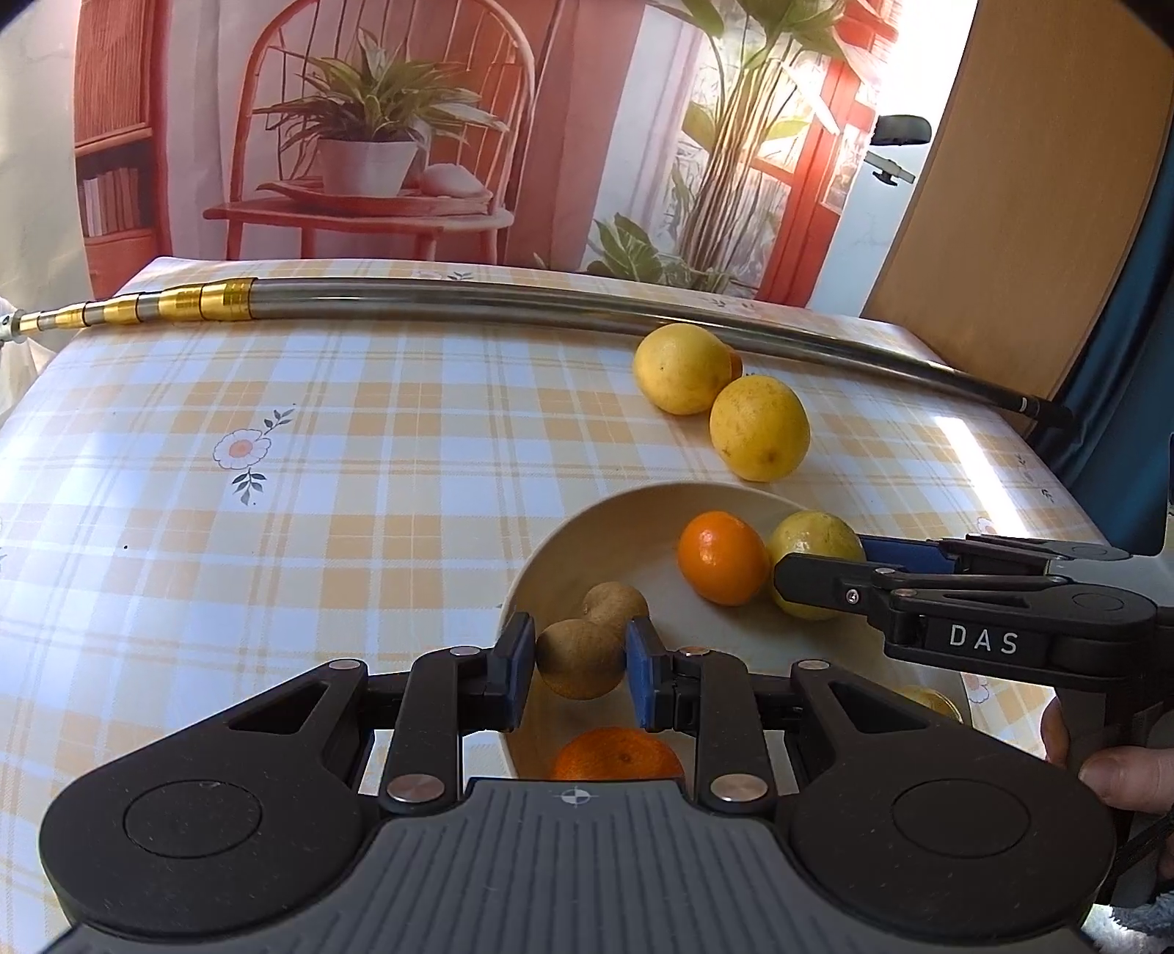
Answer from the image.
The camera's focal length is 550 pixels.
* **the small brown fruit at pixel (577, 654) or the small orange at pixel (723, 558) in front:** the small brown fruit
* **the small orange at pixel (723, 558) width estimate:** 4 cm
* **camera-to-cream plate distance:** 21 cm
